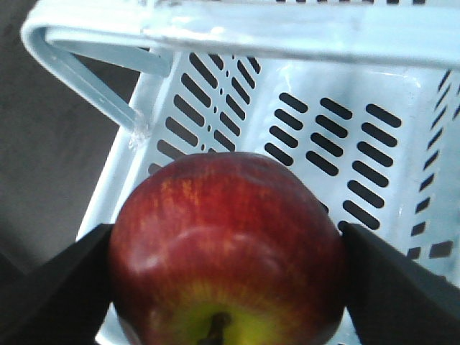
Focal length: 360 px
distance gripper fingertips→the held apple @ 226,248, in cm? roughly 2.1cm
